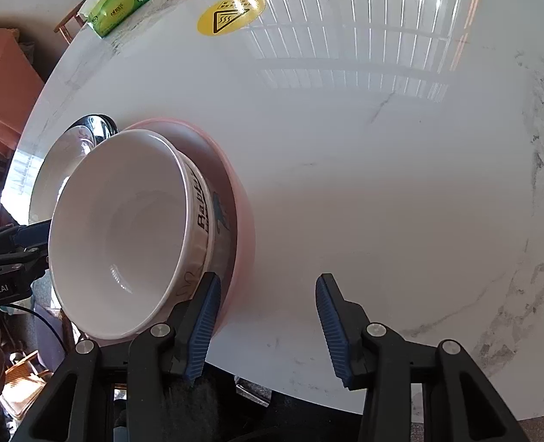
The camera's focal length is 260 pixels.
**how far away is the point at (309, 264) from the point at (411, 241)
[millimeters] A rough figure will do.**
75 millimetres

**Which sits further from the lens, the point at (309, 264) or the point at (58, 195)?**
The point at (58, 195)

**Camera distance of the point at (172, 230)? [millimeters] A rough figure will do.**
155 millimetres

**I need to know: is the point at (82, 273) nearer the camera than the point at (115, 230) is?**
Yes

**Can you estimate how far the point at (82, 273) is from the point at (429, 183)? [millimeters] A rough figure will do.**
248 millimetres

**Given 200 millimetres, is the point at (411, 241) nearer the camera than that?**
Yes

